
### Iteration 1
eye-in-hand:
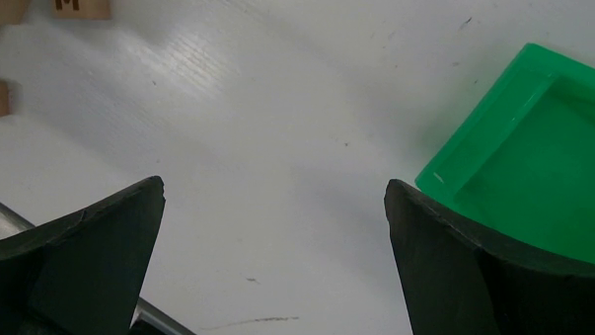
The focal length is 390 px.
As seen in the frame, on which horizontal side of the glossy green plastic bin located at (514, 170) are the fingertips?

left

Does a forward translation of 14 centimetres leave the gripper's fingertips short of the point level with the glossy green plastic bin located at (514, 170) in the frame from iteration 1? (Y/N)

N.


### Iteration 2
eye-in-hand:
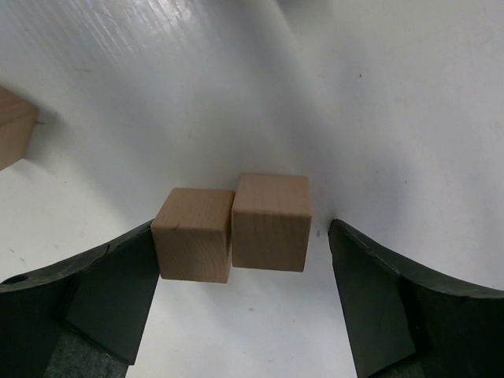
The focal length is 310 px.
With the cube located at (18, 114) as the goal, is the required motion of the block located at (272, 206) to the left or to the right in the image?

left

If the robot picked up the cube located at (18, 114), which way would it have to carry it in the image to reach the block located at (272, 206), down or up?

down

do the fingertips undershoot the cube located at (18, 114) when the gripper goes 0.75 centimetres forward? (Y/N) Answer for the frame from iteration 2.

Y.

